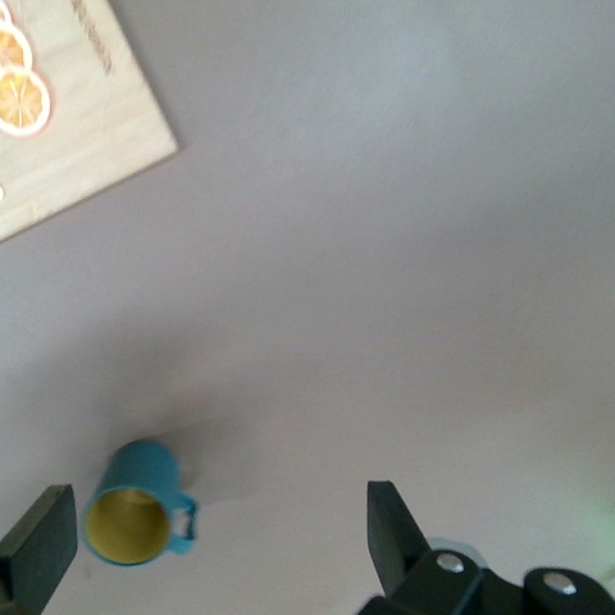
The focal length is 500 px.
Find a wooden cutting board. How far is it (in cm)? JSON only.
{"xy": [106, 131], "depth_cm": 45.8}
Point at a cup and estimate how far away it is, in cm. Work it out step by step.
Location: (132, 509)
Endpoints: (139, 441), (139, 564)
Size in the image = 564 - 441 = 123 px
Real size ≈ 11.7 cm
Depth = focal length · real size / size in the image = 500 · 11.7 / 123 = 47.6 cm
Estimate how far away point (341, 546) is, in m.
0.569
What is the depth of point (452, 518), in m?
0.569
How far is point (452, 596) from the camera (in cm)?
9.3
